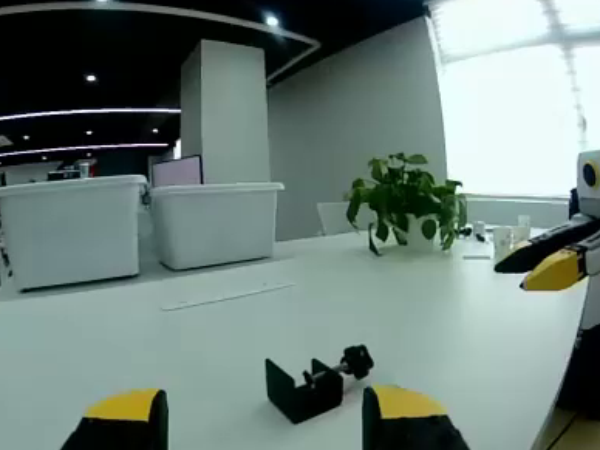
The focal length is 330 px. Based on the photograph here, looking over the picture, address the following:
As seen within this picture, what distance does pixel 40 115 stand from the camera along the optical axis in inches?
152.92

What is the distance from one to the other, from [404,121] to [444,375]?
2893mm

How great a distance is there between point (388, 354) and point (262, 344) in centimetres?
17.1

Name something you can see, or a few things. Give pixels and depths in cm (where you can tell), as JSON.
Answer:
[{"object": "small black C-shaped clamp fixture", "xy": [305, 387], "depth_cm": 27.7}, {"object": "thin white strip", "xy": [225, 297], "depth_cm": 63.3}, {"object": "white desk", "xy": [70, 351], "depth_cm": 35.0}, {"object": "potted plant", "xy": [407, 200], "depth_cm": 95.7}, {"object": "bag", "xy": [597, 367]}]

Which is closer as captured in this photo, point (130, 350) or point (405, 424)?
point (405, 424)

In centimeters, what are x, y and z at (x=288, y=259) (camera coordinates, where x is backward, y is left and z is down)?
(-101.5, 3.6, 10.6)

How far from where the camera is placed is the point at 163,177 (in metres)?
2.803

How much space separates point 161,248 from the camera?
2.904 ft

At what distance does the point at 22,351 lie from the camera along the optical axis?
317mm

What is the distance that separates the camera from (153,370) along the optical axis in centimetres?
33.6

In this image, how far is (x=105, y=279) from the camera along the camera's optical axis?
750 mm

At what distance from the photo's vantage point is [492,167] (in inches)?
88.50

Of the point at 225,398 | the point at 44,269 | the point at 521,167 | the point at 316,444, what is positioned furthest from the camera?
the point at 521,167

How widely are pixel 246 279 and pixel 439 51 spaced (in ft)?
9.017

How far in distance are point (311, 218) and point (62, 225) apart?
350.9 cm

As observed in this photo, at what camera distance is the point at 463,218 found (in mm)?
958

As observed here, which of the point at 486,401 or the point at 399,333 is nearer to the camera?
the point at 486,401

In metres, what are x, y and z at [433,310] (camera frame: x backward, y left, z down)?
(-0.525, -0.236, 0.146)
